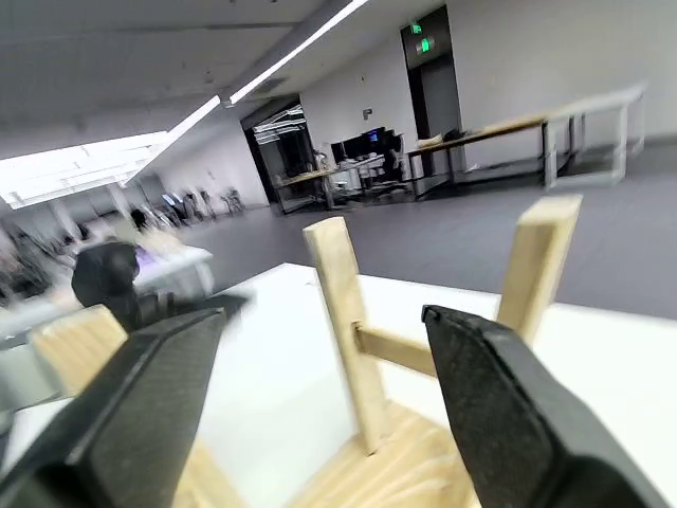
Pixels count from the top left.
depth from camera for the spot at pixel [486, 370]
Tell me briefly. That's 2.6 in.
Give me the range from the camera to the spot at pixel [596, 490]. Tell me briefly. The spot at pixel [596, 490] sits about 1.8 in away.
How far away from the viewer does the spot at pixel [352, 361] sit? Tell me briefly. The spot at pixel [352, 361] sits about 10.0 in away.
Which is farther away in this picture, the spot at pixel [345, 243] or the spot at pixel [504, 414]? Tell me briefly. the spot at pixel [345, 243]
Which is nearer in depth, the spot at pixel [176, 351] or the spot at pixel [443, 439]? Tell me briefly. the spot at pixel [176, 351]
